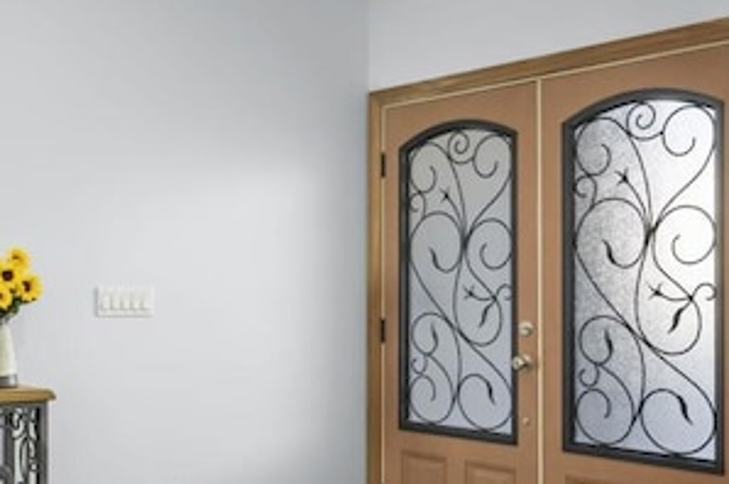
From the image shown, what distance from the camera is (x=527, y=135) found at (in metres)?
4.89

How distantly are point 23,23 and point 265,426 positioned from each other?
1.98 metres

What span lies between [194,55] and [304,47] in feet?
1.92

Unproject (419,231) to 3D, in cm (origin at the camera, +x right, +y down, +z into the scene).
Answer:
(24, -5, 538)

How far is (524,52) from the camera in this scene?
493 cm

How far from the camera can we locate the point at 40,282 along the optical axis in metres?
4.43

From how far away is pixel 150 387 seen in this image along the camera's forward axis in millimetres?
4834

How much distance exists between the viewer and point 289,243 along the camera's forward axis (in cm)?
533

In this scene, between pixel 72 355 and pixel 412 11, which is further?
pixel 412 11

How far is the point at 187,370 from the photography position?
16.3ft

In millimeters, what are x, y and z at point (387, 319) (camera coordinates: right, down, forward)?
(102, 352, 5488)

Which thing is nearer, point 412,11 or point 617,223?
point 617,223

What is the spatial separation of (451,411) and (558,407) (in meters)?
0.60

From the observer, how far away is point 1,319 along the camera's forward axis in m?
4.16

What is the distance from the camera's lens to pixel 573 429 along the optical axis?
469cm

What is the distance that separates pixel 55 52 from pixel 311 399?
6.23ft

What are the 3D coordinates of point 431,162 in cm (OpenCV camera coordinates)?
(29, -35, 533)

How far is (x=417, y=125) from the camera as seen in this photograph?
5377mm

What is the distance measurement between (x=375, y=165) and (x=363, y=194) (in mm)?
152

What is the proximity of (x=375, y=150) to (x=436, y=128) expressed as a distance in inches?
15.1
